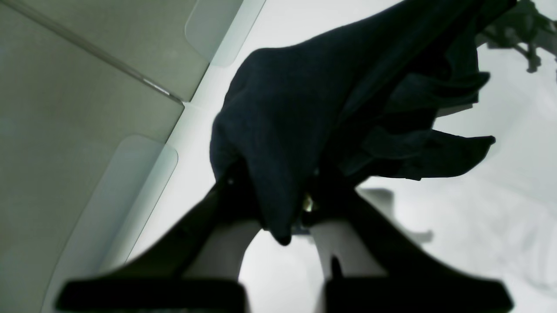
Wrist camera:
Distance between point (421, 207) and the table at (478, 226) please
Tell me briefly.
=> About 7.9 centimeters apart.
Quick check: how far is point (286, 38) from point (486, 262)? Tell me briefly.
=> Around 55.7 centimeters, point to point.
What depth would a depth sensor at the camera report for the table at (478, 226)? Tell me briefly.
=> Close to 34.9 centimeters.
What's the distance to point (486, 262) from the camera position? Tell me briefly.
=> The camera is 33.6 centimeters from point (486, 262).
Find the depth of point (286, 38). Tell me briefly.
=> Point (286, 38) sits about 54.7 centimeters away.
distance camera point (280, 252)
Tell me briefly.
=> The depth is 43.7 centimeters.
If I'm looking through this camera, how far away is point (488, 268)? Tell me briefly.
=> 33.3 centimeters or so.
